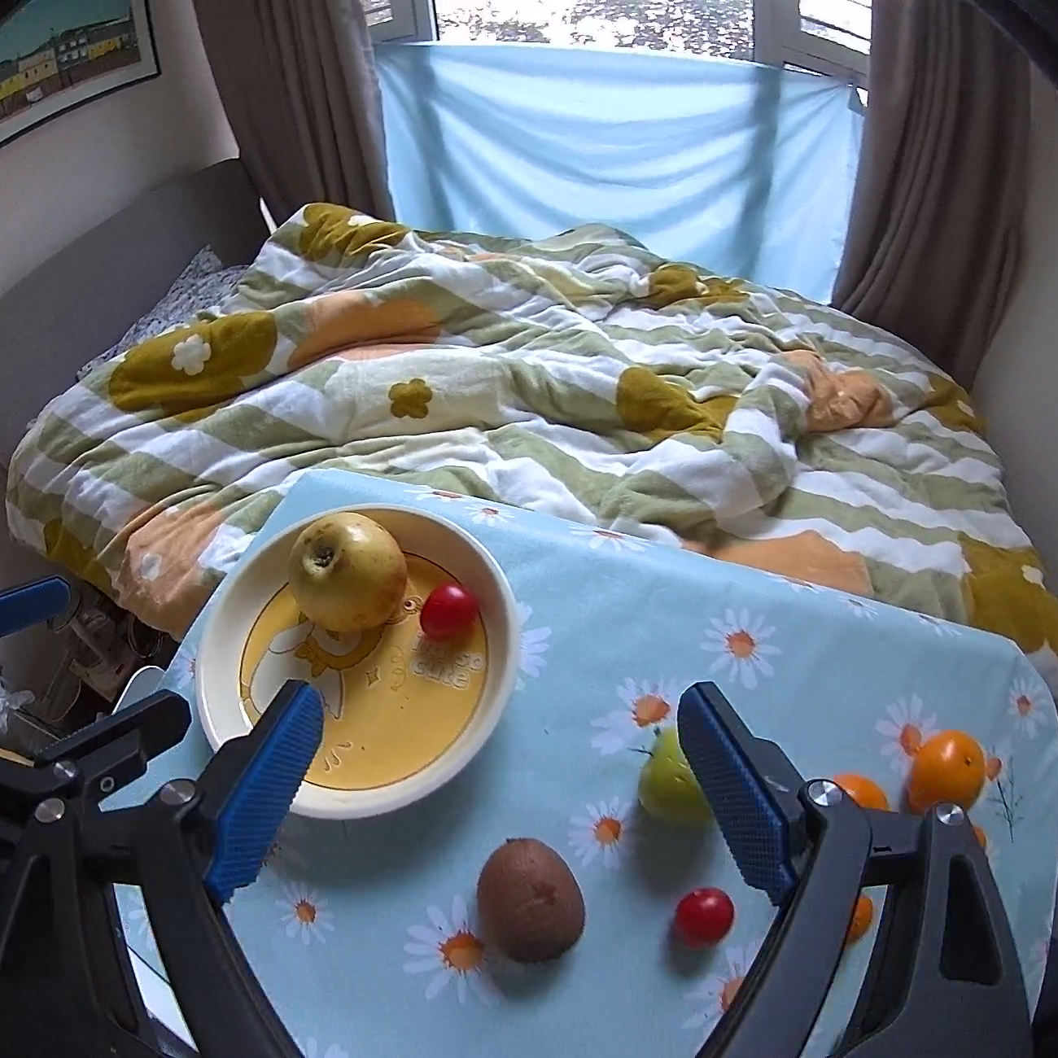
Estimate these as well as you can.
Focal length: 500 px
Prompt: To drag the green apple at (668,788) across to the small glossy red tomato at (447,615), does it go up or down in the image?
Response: up

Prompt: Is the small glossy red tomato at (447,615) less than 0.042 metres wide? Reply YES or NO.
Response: YES

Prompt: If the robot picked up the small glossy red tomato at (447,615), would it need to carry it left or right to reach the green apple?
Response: right

